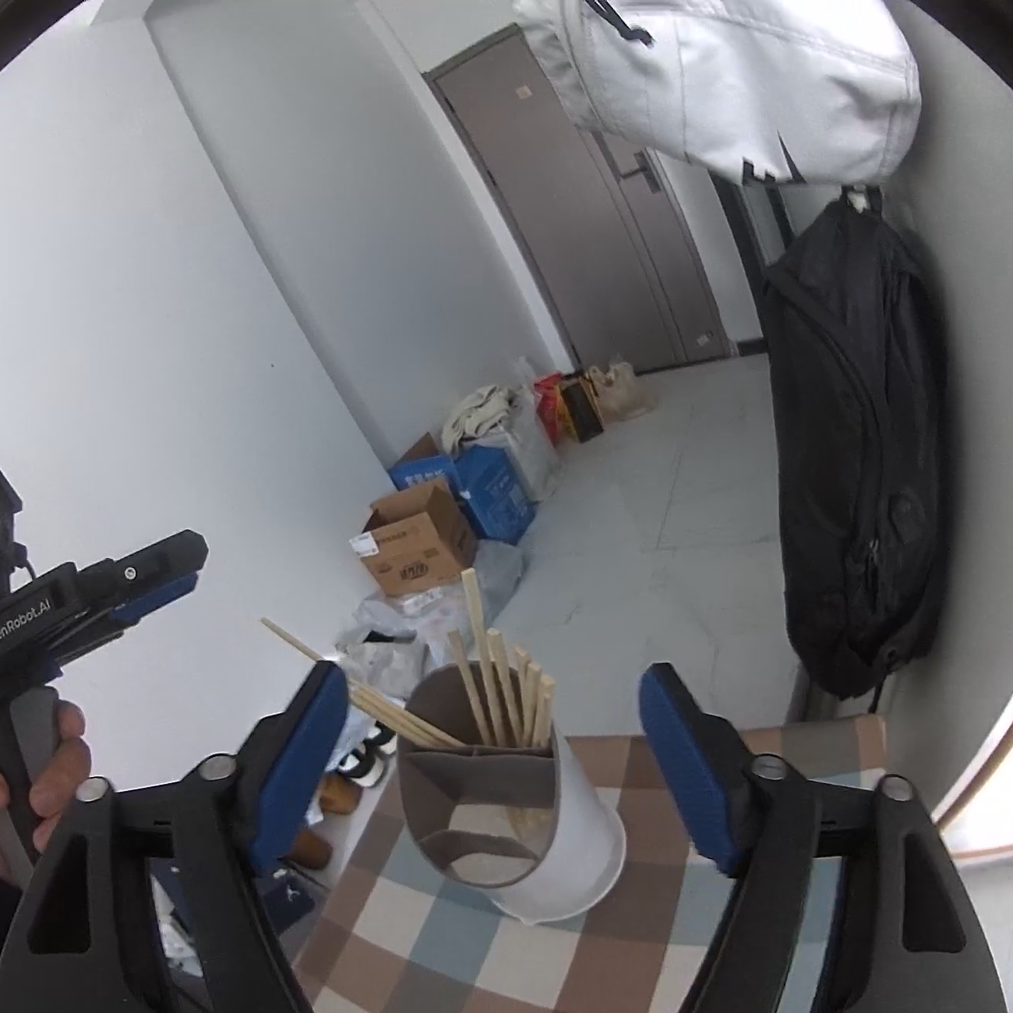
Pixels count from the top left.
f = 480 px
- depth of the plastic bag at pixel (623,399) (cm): 191
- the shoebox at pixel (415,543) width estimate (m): 0.30
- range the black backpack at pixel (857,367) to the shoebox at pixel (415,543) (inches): 42
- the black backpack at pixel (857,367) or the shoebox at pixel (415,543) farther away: shoebox
